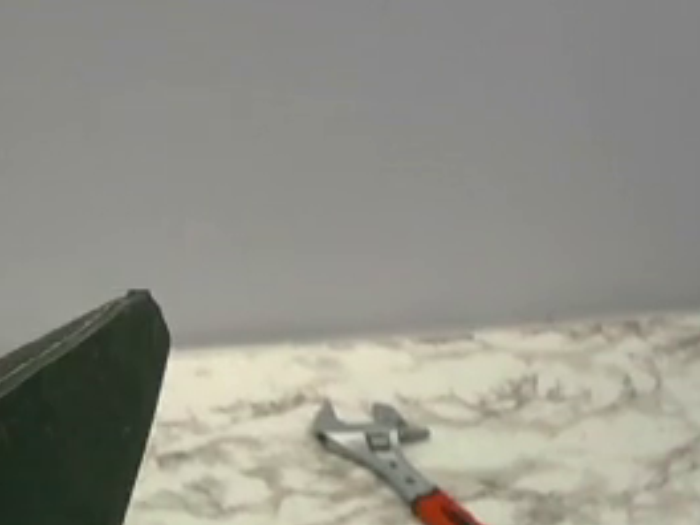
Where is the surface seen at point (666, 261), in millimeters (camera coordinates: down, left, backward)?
(0, -352, -1121)

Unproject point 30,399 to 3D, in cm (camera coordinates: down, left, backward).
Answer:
(1.4, 3.2, -11.5)

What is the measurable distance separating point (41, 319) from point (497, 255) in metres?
0.417

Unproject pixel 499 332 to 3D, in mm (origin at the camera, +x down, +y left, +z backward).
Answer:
(71, -154, -1054)

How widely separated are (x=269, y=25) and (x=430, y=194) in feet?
0.766

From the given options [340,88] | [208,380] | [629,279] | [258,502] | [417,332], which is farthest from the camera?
[629,279]

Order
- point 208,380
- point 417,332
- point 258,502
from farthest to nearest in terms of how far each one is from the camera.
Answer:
point 417,332, point 208,380, point 258,502

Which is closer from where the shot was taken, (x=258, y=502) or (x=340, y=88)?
(x=258, y=502)

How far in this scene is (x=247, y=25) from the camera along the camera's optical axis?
0.800 m

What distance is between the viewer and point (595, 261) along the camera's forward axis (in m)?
1.079

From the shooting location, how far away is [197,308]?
0.933m

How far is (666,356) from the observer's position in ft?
3.510

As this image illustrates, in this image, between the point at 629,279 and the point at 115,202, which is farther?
the point at 629,279

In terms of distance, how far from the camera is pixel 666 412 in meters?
0.985

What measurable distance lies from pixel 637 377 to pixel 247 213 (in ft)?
1.408

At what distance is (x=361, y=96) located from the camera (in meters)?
0.870

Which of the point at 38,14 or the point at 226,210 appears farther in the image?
the point at 226,210

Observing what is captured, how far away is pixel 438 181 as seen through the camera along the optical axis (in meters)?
0.947

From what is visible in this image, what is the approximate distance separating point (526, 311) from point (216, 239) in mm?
354

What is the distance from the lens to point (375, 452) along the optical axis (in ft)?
2.804

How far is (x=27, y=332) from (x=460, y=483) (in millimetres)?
369

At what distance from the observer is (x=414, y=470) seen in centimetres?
83.9

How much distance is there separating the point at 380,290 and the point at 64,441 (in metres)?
0.873
